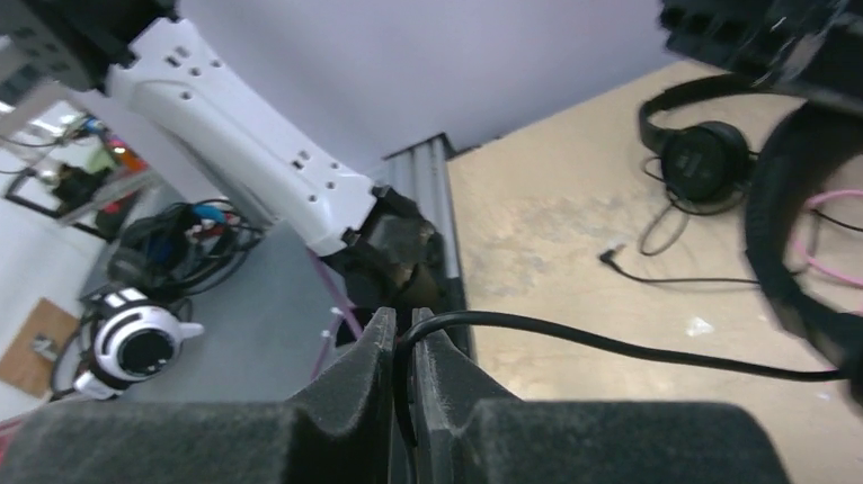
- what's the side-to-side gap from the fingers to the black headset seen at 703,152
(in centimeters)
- right: 24.8 cm
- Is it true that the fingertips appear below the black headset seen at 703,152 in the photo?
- yes
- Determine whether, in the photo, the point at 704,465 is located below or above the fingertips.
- below
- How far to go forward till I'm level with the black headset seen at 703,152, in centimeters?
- about 24.6 cm
